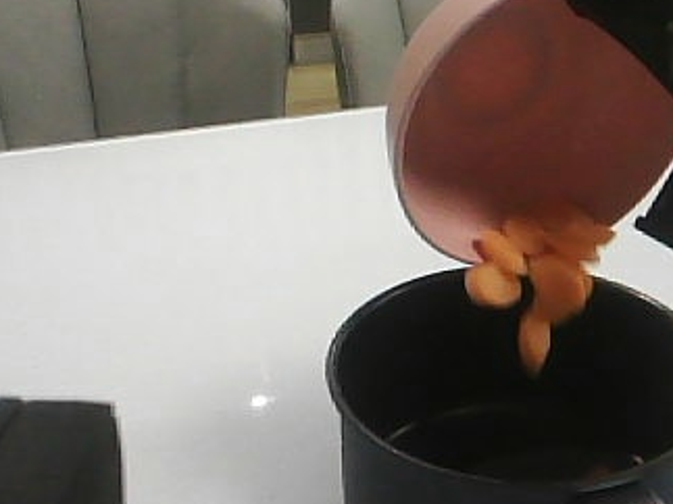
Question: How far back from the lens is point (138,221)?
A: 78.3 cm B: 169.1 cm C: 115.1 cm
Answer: A

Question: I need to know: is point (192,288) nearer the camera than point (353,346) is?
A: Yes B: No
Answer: B

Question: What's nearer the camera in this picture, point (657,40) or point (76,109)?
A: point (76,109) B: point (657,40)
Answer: B

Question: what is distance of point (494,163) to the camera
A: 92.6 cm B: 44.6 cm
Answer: B

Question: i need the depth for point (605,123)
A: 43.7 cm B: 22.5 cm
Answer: A

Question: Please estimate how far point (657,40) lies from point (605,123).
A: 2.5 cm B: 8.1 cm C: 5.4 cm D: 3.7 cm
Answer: B

